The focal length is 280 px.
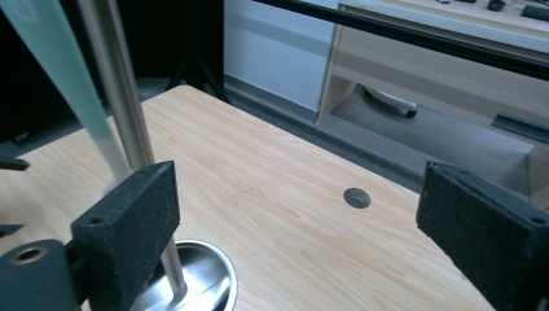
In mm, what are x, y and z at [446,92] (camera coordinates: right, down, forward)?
(782, -284, 1270)

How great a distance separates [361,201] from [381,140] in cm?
123.2

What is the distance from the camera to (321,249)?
0.429 meters

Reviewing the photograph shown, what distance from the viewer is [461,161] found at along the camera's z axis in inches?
61.10

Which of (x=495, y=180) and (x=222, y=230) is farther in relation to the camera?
(x=495, y=180)

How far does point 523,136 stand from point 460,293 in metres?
1.162

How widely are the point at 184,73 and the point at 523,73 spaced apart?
1.454m

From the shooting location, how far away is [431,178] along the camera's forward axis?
8.7 centimetres

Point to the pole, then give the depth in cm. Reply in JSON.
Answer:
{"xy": [119, 97], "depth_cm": 17.1}

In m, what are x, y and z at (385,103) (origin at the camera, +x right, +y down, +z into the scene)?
(0.749, -0.351, 1.891)

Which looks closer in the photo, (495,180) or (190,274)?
(190,274)

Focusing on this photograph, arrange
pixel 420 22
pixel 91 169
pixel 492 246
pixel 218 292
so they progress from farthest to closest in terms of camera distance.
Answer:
pixel 420 22
pixel 91 169
pixel 218 292
pixel 492 246

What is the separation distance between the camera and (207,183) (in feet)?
1.676

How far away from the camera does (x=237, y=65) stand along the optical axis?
5.997 ft

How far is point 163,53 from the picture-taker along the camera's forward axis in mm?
1829

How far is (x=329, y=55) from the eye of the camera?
1.448m

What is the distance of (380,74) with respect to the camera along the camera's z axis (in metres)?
1.396

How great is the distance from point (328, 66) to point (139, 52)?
1.135 m
